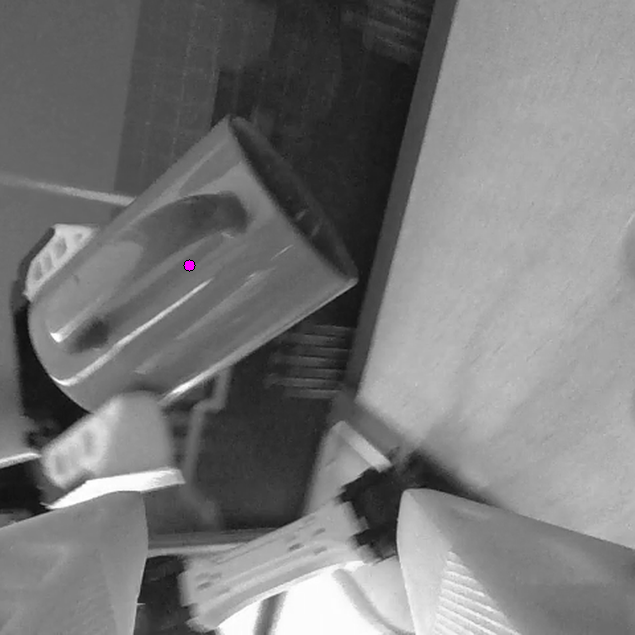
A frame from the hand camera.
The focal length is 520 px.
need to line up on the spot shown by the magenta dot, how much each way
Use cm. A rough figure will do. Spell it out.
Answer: left: three centimetres and up: one centimetre
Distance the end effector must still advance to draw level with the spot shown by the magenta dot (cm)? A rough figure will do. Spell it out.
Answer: ten centimetres
